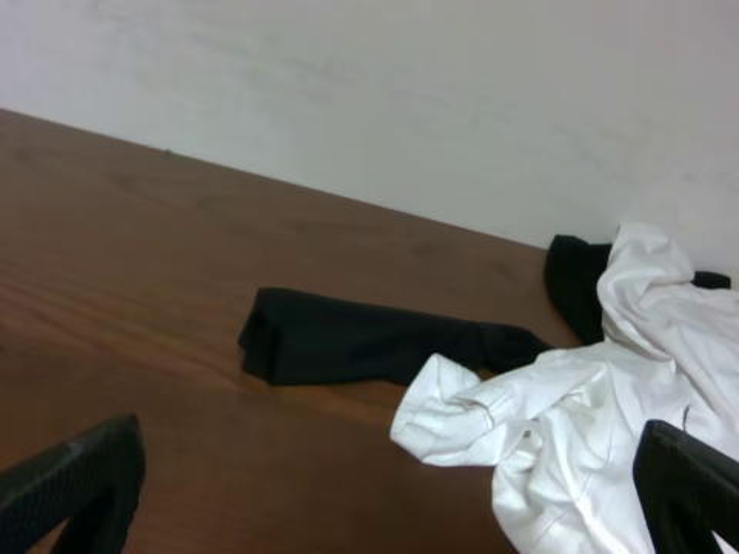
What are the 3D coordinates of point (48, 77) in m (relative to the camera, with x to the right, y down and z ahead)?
(-0.389, -0.242, 0.617)

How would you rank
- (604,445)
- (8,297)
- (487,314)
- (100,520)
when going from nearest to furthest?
(100,520) < (604,445) < (8,297) < (487,314)

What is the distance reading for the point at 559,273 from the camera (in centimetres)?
54.1

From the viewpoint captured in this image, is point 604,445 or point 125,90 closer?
point 604,445

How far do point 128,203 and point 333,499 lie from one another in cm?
37.0

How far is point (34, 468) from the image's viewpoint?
73 millimetres

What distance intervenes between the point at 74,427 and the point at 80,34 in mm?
503

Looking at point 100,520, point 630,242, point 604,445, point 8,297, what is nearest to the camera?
point 100,520

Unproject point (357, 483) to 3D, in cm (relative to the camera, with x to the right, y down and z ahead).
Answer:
(-0.6, 11.8, 28.4)

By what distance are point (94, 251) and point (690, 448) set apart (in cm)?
44.5

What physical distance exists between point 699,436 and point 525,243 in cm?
32.6

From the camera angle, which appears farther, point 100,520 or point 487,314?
point 487,314

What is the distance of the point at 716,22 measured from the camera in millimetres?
469

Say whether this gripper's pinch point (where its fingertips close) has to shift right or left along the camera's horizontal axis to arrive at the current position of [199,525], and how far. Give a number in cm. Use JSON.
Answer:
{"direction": "left", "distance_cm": 8.7}

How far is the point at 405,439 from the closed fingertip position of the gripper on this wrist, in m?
0.23

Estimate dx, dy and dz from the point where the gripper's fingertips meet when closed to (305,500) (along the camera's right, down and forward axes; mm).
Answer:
(-38, 86, 174)

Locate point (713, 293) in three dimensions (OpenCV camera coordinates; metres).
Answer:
(0.386, 0.018, 0.540)

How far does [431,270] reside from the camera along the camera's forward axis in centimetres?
51.4

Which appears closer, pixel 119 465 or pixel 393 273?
pixel 119 465

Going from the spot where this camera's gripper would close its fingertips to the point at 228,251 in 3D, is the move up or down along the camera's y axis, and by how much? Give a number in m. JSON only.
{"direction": "up", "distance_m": 0.058}

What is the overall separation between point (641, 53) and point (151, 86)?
0.55m

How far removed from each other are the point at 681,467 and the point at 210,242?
444 millimetres

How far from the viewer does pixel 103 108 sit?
0.62 metres

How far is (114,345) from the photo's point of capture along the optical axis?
0.34 metres

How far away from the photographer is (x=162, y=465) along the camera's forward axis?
0.891 feet

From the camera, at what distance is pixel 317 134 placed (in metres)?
0.59

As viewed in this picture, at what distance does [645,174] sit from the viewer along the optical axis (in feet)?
1.80
